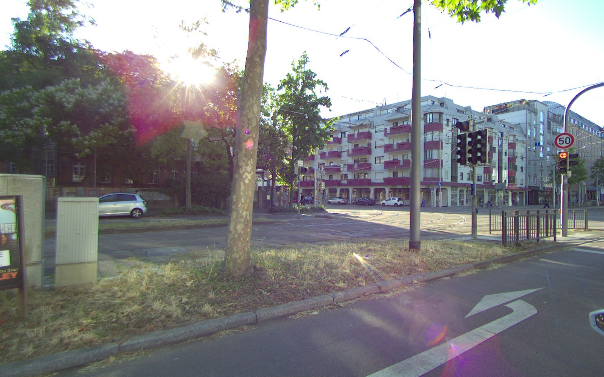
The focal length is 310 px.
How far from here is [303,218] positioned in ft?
59.8

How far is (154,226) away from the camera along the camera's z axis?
12.6m

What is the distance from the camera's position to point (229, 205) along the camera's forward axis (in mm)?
4529

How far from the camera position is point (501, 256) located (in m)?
7.07

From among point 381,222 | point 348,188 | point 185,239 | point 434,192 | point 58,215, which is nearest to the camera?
point 58,215

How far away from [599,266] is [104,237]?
13320mm

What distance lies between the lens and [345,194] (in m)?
66.7

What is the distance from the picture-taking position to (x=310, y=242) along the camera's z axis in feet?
28.4

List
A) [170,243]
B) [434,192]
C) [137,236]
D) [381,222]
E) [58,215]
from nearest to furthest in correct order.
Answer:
1. [58,215]
2. [170,243]
3. [137,236]
4. [381,222]
5. [434,192]

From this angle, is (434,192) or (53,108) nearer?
(53,108)

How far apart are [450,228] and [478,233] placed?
2740 millimetres

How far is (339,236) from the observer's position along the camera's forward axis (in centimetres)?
1126

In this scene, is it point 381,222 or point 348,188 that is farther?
point 348,188

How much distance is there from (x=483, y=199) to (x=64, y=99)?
63986mm

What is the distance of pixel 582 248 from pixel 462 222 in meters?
8.58

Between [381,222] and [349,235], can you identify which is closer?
[349,235]

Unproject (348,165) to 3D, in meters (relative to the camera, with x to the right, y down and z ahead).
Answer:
(8.50, -4.64, 59.09)

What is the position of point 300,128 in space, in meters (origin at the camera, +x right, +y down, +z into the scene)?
(-0.33, -5.42, 27.93)

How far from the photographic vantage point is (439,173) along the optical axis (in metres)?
49.0

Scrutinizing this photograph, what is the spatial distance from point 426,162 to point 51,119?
45.9m

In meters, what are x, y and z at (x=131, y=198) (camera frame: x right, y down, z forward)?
(-10.92, 0.44, 19.61)

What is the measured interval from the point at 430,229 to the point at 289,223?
6.55 meters

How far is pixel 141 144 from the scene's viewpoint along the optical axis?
31.4 m
